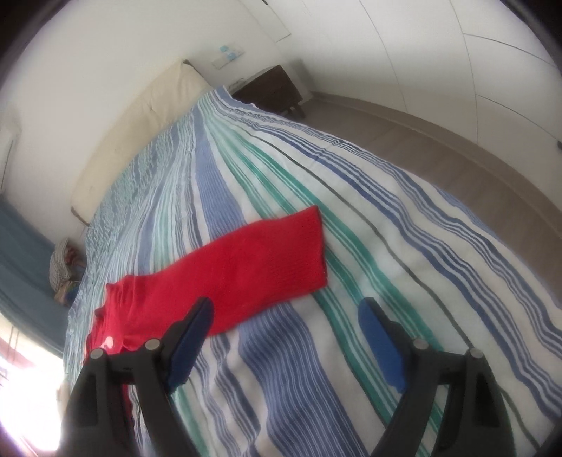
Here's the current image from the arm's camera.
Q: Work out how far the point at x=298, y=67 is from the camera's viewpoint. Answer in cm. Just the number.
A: 131.7
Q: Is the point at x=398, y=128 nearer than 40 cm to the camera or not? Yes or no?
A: no
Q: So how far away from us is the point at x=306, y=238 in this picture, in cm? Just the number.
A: 15.3
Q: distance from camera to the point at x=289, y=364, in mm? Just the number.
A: 122
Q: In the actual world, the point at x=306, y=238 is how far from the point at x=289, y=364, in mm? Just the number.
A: 87
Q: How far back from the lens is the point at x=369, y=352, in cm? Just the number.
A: 9.9
